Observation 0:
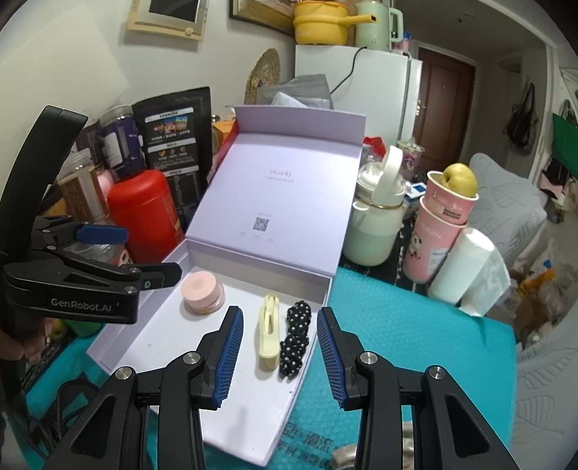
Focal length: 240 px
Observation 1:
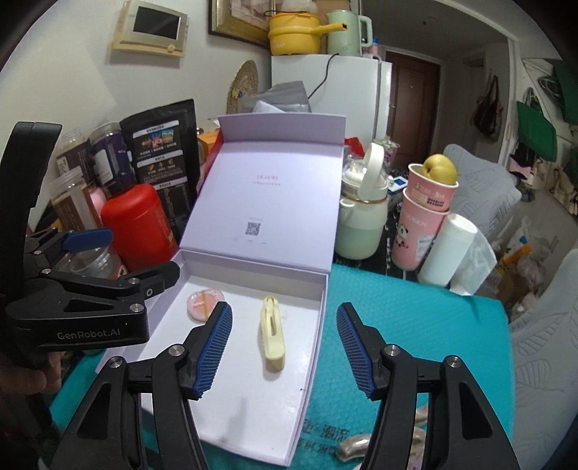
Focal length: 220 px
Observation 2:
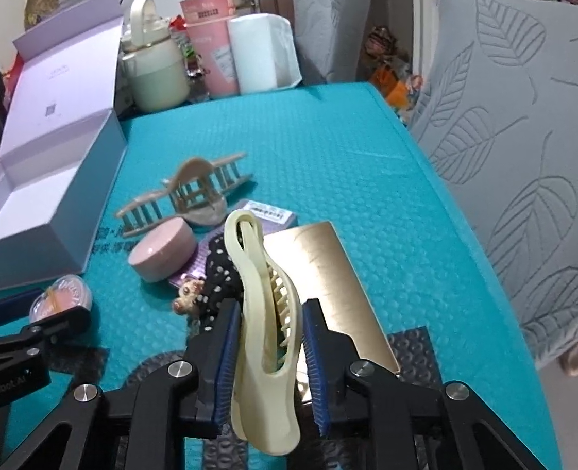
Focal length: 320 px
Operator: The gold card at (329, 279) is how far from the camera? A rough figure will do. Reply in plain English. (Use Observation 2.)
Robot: The gold card at (329, 279) has a depth from the camera of 16 cm.
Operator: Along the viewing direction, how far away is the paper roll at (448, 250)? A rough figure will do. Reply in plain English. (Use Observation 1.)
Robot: The paper roll at (448, 250) is at a depth of 28 cm.
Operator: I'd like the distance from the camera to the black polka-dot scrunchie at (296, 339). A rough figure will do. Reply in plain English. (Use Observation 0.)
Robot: The depth of the black polka-dot scrunchie at (296, 339) is 24 cm.
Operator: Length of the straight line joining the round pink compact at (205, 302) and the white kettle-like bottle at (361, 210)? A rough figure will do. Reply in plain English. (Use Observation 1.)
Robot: The estimated distance from the white kettle-like bottle at (361, 210) to the round pink compact at (205, 302) is 26 cm.
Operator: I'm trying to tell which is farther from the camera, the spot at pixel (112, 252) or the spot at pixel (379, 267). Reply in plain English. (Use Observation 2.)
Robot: Of the spot at pixel (112, 252) and the spot at pixel (379, 267), the camera is farther from the spot at pixel (112, 252).
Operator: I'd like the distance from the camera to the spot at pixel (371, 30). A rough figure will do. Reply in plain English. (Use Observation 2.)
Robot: The range from the camera to the spot at pixel (371, 30) is 215 cm.
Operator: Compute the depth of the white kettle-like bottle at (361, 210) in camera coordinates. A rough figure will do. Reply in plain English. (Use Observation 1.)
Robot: The range from the camera to the white kettle-like bottle at (361, 210) is 31 cm.
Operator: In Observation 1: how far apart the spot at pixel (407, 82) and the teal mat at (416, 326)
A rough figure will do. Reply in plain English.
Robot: The real-world distance between the spot at pixel (407, 82) and the teal mat at (416, 326) is approximately 379 cm.
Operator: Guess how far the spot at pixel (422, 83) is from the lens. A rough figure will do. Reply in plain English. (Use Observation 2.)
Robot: The spot at pixel (422, 83) is at a depth of 169 cm.
